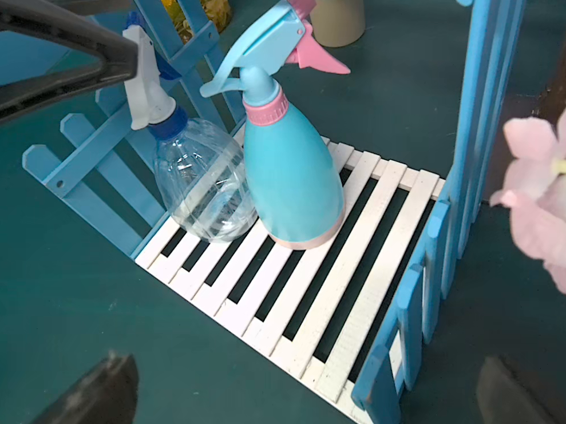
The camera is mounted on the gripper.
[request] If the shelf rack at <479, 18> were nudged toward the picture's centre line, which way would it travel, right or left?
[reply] Left.
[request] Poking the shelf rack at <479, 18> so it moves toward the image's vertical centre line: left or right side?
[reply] Right.
